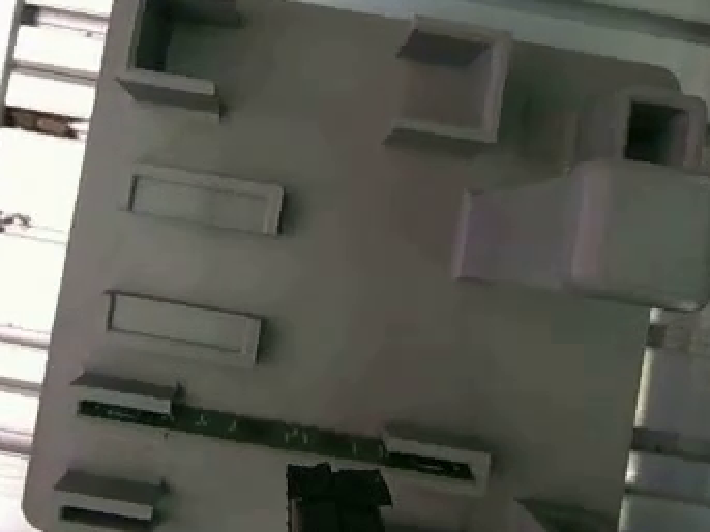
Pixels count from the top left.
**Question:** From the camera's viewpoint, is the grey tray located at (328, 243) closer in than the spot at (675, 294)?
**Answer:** Nope.

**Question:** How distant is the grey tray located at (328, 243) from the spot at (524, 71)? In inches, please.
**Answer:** 3.9 inches.

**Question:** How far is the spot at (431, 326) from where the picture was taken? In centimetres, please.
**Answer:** 31.0 centimetres.

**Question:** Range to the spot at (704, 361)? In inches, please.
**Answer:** 12.9 inches.

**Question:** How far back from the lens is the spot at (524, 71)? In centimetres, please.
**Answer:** 31.0 centimetres.

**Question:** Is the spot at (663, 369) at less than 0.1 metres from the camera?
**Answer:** Nope.

